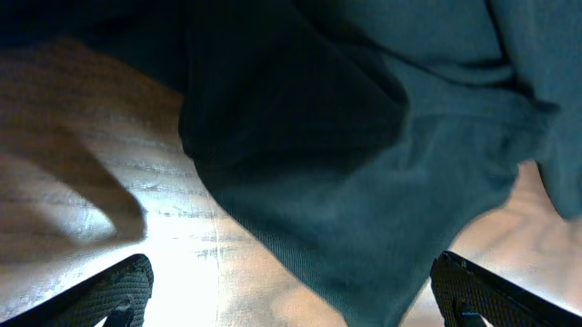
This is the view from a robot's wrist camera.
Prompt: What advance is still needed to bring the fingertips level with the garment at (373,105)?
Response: 2.5in

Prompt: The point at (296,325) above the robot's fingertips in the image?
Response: no

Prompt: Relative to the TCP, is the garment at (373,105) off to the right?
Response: yes

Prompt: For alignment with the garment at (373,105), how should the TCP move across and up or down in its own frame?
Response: 1.5in right, 1.4in up

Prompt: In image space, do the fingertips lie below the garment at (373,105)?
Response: yes

